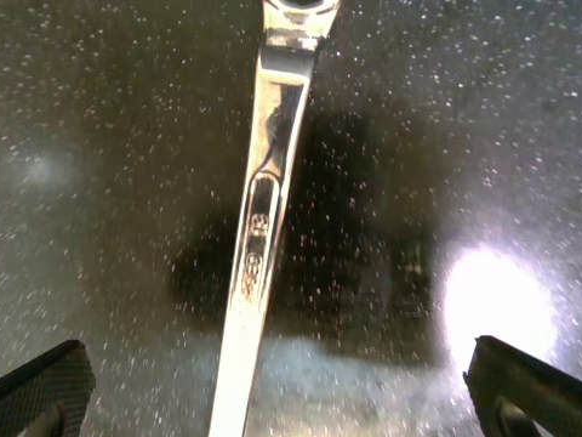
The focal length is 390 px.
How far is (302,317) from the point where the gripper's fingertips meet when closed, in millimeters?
26

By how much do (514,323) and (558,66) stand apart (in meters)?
0.07

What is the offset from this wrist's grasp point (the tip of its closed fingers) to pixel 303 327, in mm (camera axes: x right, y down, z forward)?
(9, -3, 24)

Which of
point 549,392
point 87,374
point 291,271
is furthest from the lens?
point 291,271

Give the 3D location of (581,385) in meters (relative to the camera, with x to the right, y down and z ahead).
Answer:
(0.051, 0.030, 0.072)

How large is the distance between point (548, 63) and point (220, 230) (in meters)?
0.10

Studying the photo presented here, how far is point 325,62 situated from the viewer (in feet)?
0.36

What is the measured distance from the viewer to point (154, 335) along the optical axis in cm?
12.4

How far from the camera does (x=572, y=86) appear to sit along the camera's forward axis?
10.5 centimetres

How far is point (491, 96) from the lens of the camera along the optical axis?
0.11 metres

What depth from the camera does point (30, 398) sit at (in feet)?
0.24

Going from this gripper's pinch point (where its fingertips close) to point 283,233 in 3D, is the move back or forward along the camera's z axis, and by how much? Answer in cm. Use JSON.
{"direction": "forward", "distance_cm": 2.0}

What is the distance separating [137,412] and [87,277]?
0.159ft

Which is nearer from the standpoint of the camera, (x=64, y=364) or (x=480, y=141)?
(x=64, y=364)

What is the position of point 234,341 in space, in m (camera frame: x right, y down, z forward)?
(-0.017, 0.038, 0.120)

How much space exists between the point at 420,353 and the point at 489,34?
3.56 inches

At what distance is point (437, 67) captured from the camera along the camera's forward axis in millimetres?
107

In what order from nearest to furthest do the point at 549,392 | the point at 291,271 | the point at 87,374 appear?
the point at 549,392 → the point at 87,374 → the point at 291,271

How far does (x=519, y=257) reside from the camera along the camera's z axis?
11.3 centimetres

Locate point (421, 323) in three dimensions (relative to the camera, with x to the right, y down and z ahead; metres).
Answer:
(0.038, 0.031, 0.118)

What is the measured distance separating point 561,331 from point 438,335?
0.03 meters

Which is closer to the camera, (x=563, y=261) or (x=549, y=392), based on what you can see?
(x=549, y=392)

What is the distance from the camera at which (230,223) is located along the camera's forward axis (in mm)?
116

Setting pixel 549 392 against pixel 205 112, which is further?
pixel 205 112

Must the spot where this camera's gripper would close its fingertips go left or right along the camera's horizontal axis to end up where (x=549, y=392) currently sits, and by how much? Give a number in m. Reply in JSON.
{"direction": "right", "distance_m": 0.051}

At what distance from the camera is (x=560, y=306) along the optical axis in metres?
0.11

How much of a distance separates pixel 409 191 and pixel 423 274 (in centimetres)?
2.5
